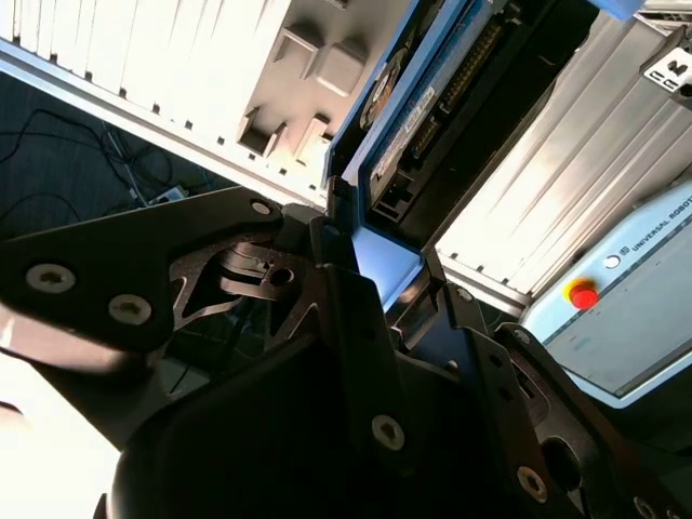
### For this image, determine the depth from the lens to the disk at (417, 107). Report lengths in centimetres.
About 13.4 centimetres from the camera.

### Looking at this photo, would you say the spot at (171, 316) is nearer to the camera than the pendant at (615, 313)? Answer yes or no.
Yes.

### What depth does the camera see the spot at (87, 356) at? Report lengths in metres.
The depth is 0.063 metres.

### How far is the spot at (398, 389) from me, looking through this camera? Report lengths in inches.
It's 3.0 inches away.

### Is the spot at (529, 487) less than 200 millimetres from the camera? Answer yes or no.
Yes.

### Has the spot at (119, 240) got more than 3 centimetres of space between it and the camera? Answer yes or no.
Yes.

